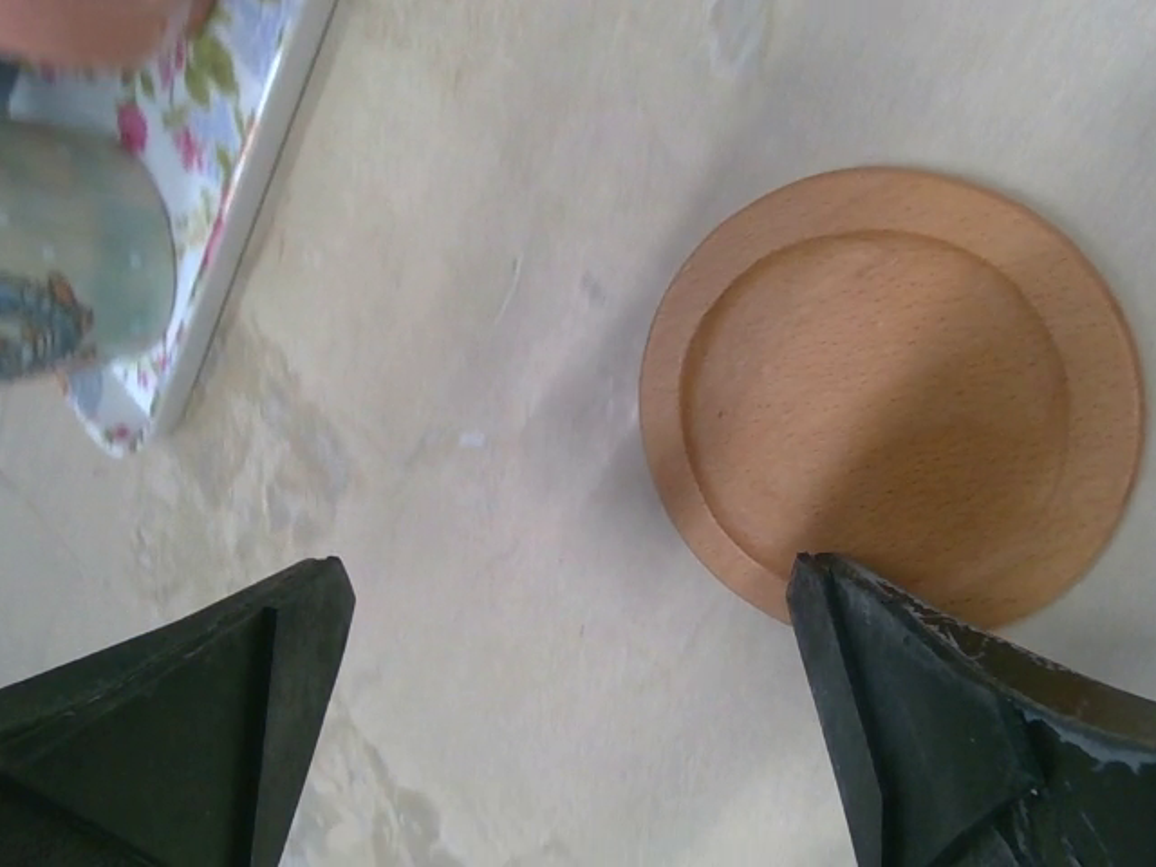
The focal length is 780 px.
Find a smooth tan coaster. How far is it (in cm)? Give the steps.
Location: (893, 371)
Edges: (641, 389), (1141, 403)
Apparent span = √((1141 - 641)² + (403 - 389)²) = 500 px
Physical span ≈ 8.9 cm
Distance from the camera = focal length · physical span / apparent span = 780 · 8.9 / 500 = 13.9 cm
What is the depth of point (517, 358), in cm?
18.7
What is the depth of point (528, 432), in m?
0.190
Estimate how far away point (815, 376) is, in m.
0.148
